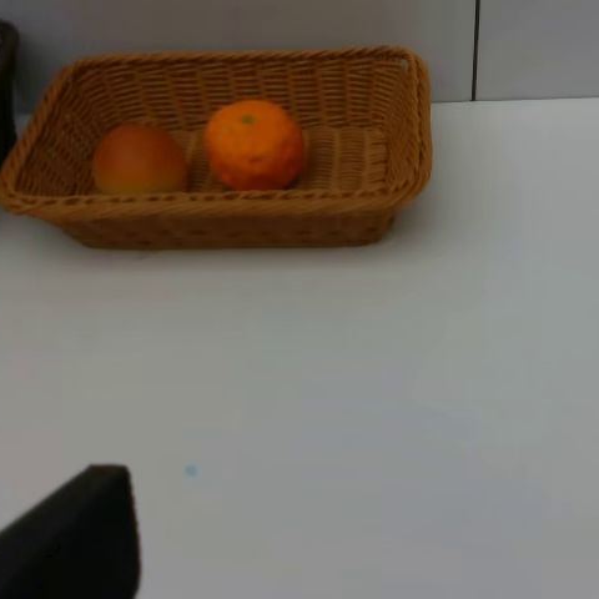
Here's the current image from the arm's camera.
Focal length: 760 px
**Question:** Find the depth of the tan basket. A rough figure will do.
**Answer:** 65 cm

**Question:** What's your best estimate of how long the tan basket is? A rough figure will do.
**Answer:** 30 cm

